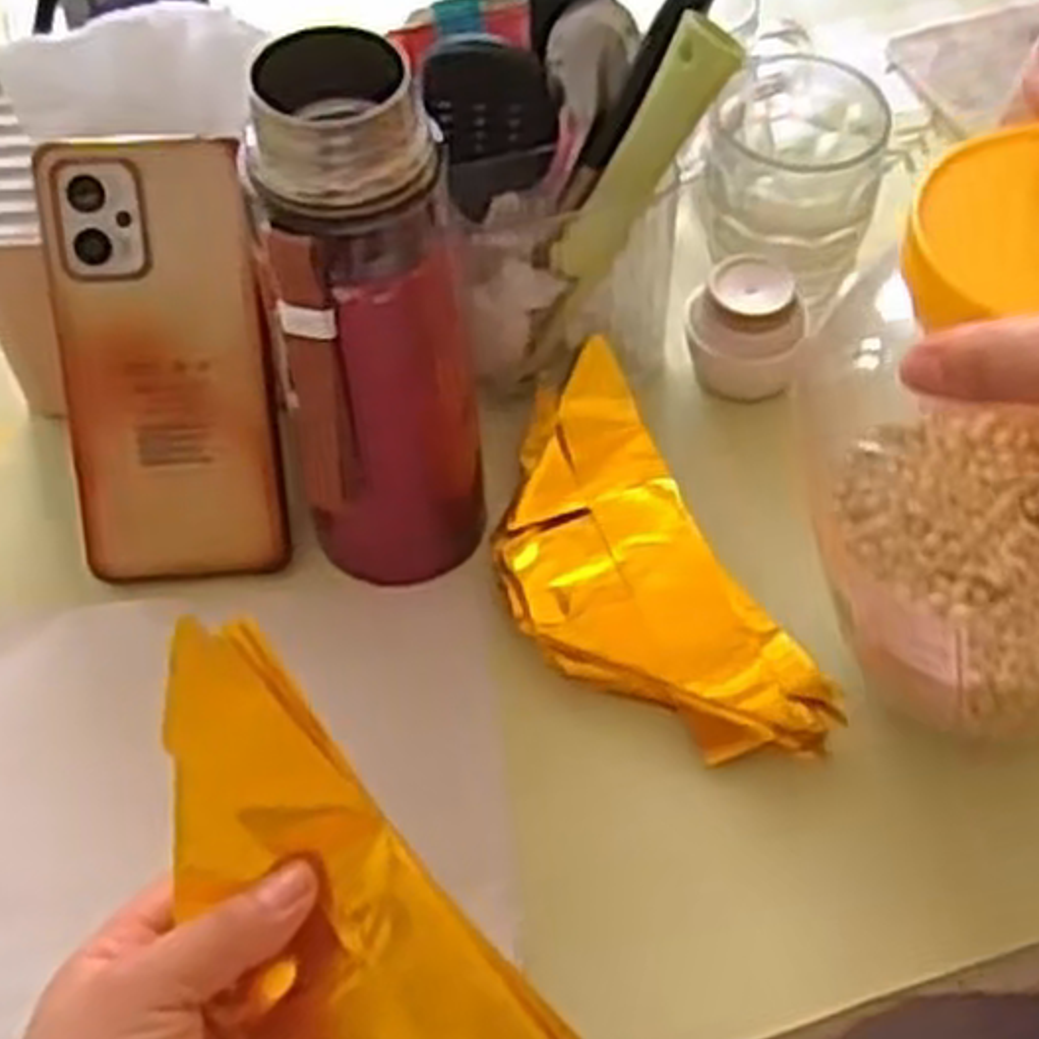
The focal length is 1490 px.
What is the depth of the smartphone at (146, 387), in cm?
55.6
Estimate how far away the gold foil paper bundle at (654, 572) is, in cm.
57.0
